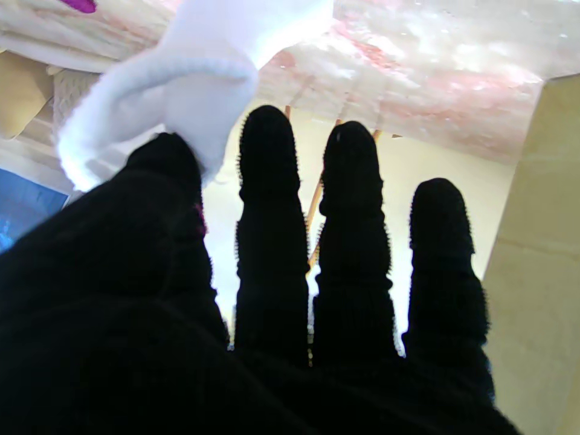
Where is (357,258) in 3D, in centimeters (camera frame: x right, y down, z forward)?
(2.2, 1.3, 11.2)

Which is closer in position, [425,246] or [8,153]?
[425,246]

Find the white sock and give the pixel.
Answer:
(203, 79)

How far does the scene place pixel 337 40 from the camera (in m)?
0.240

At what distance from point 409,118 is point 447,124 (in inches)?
1.40

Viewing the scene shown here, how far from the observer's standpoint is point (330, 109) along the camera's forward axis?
15.66 inches

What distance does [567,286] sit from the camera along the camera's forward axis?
0.183 m

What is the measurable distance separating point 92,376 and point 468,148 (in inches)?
15.77

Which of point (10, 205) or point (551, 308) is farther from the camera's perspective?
point (10, 205)

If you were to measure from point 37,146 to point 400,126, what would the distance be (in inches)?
27.74

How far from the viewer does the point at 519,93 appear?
0.232 meters

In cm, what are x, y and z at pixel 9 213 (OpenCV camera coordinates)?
(-56.5, -0.8, 62.1)

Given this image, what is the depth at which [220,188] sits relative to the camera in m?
0.624

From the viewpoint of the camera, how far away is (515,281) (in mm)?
212

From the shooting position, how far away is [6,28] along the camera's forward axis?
591 mm

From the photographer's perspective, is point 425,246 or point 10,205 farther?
point 10,205

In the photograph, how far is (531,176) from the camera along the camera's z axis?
22.3 cm

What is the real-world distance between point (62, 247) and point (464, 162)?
476 mm
